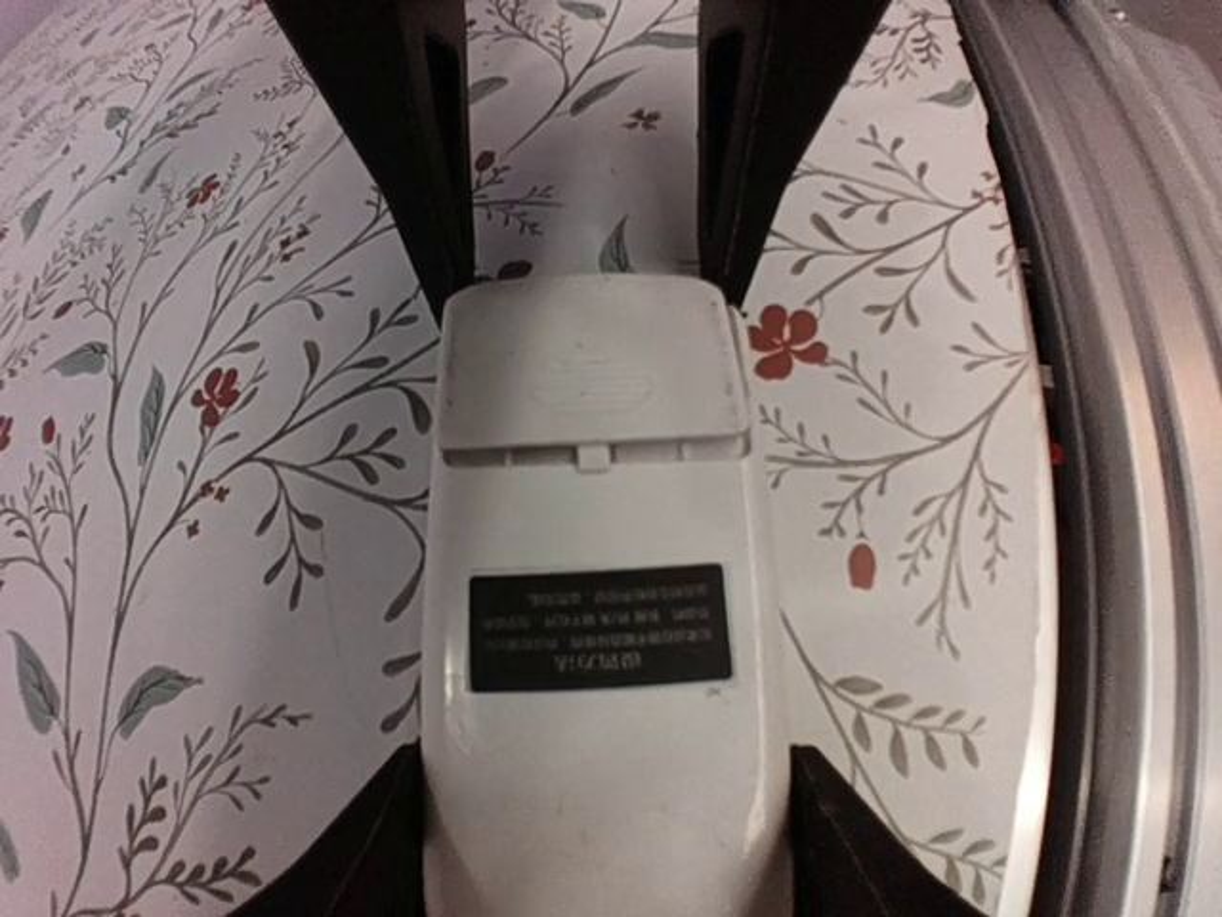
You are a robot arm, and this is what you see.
### From end to end, how long is the black label located at (617, 629)?
1.4 inches

### I'd like to know the width of the black label located at (617, 629).
0.6 inches

### I want to know how far the black label located at (617, 629) is from the camera.
3.5 inches

